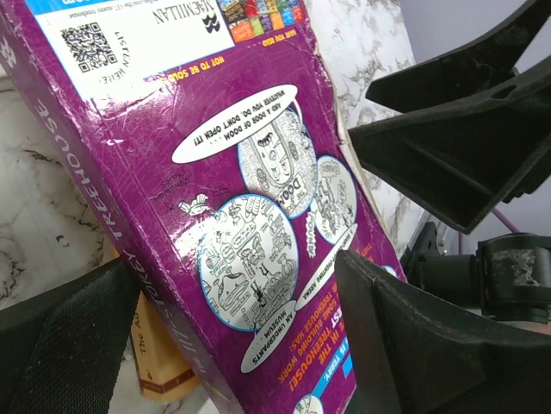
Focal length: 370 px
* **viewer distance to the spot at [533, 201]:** 630 millimetres
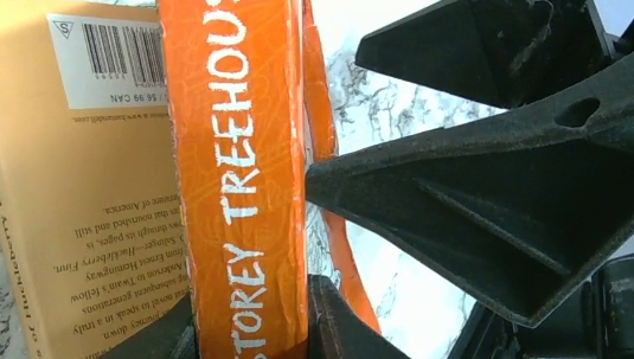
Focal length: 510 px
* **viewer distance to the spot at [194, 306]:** 96 millimetres
